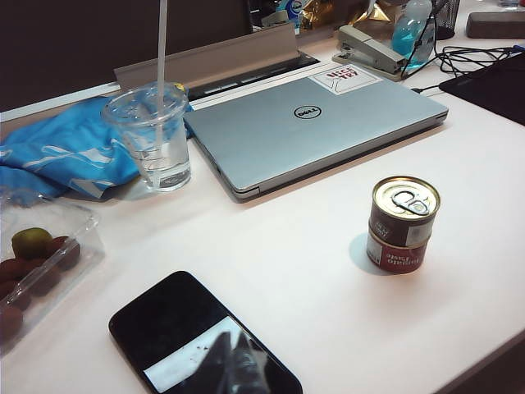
Relative to the camera, the single straw seen at (162,48) sits at a depth of 43 cm.
The planar move that aligns the end effector with the single straw seen at (162,48) is 12 cm left and 2 cm up.
